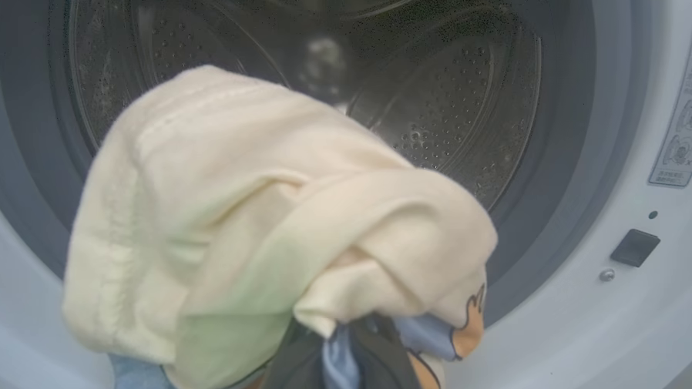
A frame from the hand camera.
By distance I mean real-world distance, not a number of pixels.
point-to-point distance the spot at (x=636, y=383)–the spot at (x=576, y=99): 20 cm.
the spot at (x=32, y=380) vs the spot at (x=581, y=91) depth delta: 5 cm.
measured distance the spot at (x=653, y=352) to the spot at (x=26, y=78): 39 cm.
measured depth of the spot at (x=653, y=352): 23 cm.
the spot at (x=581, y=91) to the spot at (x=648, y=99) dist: 3 cm.
